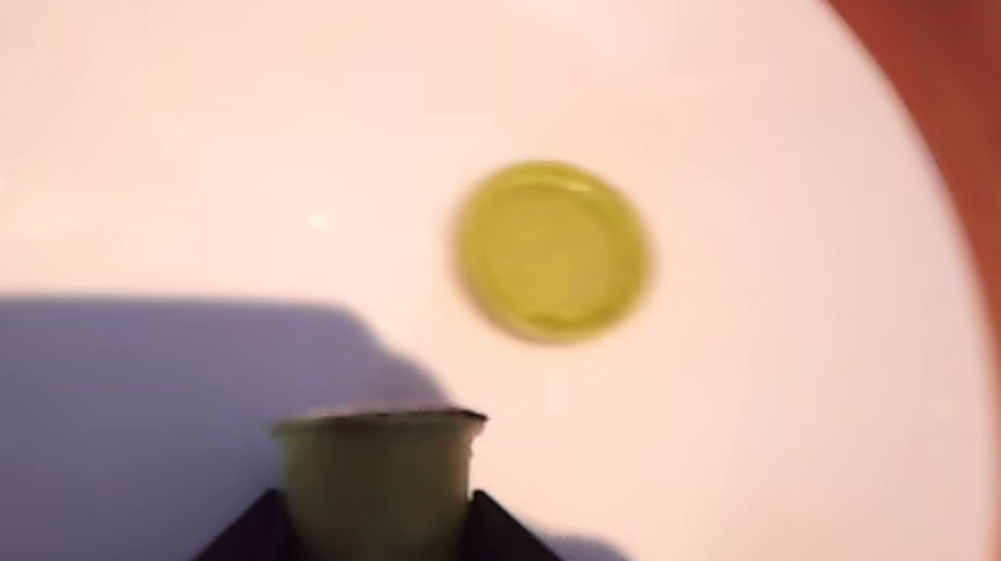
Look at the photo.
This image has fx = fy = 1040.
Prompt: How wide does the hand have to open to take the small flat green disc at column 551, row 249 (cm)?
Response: Looks like 3.2 cm.

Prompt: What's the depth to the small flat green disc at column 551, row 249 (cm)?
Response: Roughly 16.6 cm from the viewpoint.

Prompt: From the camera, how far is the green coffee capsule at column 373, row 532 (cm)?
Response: Approximately 11.5 cm.

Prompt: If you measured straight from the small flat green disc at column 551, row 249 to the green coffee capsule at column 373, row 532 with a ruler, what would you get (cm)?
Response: Estimated: 6.7 cm.

